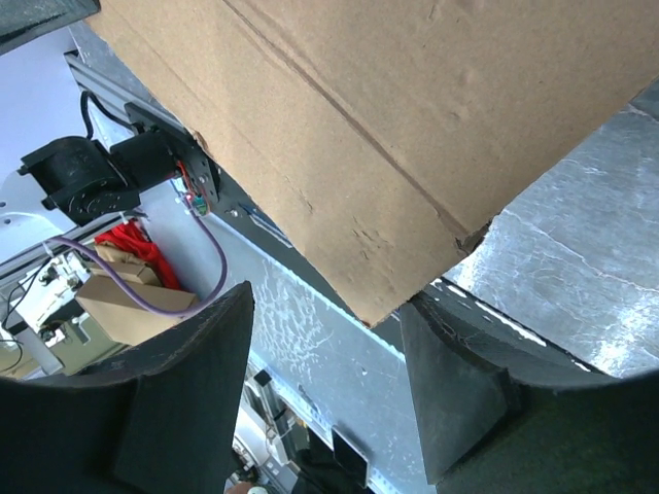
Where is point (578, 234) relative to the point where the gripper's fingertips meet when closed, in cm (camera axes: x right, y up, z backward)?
(12.2, 2.4, -4.3)

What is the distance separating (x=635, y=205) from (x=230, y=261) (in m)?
0.494

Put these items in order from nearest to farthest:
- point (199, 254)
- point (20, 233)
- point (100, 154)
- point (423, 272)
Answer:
1. point (423, 272)
2. point (20, 233)
3. point (100, 154)
4. point (199, 254)

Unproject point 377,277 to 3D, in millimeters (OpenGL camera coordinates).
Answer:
(16, -10, -132)

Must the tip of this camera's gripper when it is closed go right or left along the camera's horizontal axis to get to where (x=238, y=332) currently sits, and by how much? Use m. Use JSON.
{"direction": "left", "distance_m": 0.026}

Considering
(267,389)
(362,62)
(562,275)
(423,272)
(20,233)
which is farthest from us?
(267,389)

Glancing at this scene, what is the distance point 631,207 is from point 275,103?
0.511 ft

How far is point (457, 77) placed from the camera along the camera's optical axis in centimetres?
8.5

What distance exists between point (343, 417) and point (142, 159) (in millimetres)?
445

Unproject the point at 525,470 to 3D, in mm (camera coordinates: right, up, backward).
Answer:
(30, -34, -60)

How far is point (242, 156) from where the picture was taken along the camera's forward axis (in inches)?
5.54

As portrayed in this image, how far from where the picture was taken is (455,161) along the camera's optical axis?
0.316ft

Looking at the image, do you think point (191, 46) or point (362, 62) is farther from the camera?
point (191, 46)

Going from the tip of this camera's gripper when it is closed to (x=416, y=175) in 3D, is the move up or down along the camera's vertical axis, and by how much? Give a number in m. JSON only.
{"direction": "up", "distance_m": 0.036}

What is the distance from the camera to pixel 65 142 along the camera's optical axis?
1.359ft

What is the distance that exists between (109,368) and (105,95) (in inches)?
25.16

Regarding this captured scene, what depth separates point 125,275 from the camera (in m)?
0.854

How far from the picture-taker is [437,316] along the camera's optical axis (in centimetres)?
10.8

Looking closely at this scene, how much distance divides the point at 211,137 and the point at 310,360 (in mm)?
462

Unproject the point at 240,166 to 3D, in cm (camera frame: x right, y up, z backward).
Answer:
(-3.2, 2.9, -14.4)

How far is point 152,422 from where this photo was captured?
0.064m

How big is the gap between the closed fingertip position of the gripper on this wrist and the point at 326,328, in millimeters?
320

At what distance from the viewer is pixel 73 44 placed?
0.634m

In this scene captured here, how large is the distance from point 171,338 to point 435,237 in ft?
0.237

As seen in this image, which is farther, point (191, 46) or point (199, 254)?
point (199, 254)

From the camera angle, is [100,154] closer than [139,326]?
Yes

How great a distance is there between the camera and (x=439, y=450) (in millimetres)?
96
